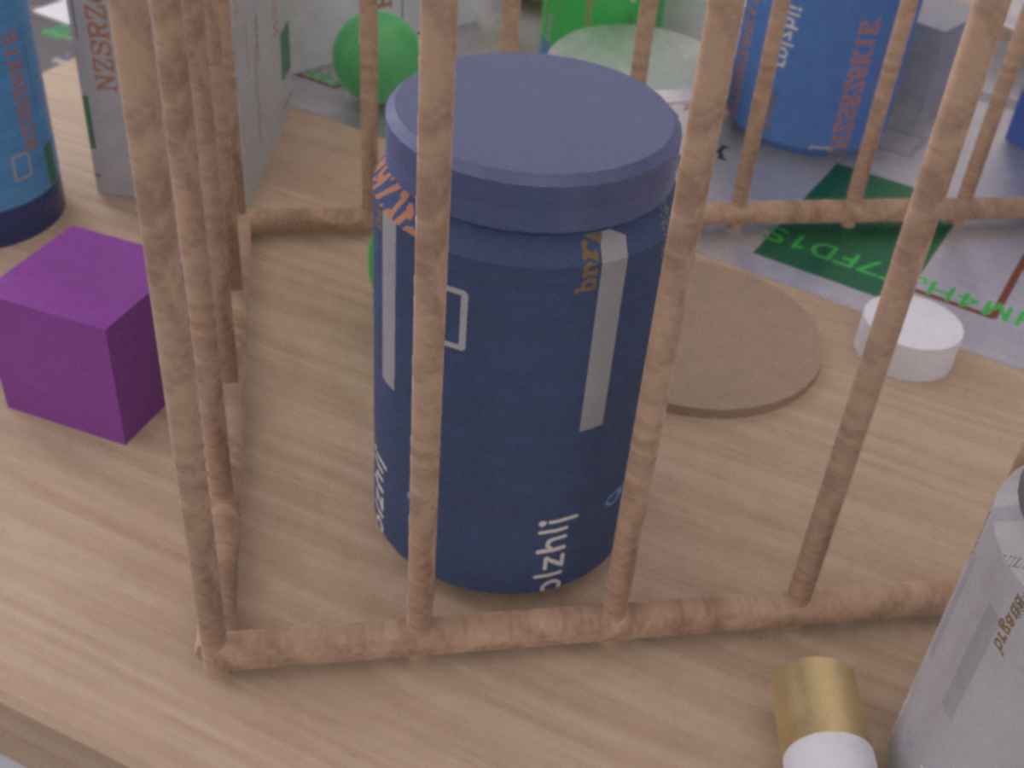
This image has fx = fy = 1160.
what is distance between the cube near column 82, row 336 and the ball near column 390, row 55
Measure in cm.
24.9
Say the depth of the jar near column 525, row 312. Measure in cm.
25.6
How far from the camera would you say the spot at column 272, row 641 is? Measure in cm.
28.8
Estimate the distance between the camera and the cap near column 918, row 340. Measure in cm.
40.7
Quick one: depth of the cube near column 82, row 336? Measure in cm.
33.6
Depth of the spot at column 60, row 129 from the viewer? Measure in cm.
51.8
